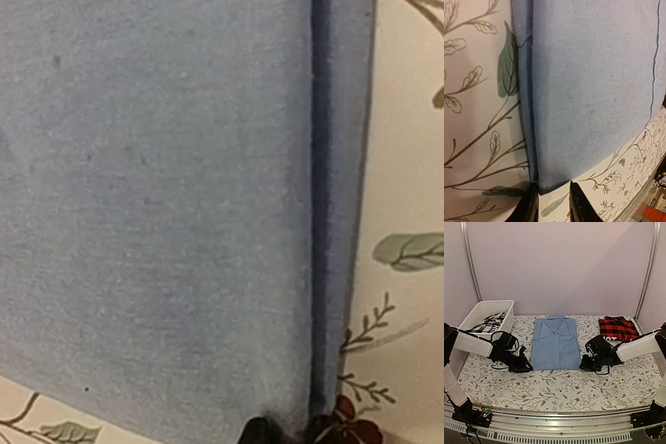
In terms of distance to the camera, which is greater: the spot at pixel [421, 154] or the blue shirt @ [124, 106]? the blue shirt @ [124, 106]
Is it the case that the spot at pixel [141, 30] is closer to the camera than the spot at pixel [381, 222]? Answer yes or no. no
What depth does the camera see the spot at pixel [39, 125] at (metres)? 0.134 m
How far apart, point to point, are the blue shirt @ [124, 106] and the spot at pixel [381, 222] (metres)? 0.062 m
I'd like the distance from the camera to the spot at pixel [360, 393]. Use metres. 0.093 m
Find the depth of the spot at pixel [276, 75]. Use metres. 0.092 m
Find the depth of the spot at pixel [232, 50]. Use metres. 0.097 m
From the spot at pixel [39, 125], how far is the spot at pixel [421, 154] (metres)? 0.097 m
